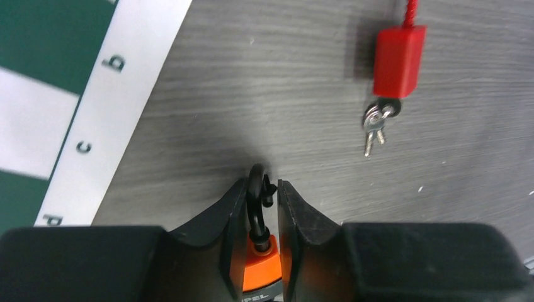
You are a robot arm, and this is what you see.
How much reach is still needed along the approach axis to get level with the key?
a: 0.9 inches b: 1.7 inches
b

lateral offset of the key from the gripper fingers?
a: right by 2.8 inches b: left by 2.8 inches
a

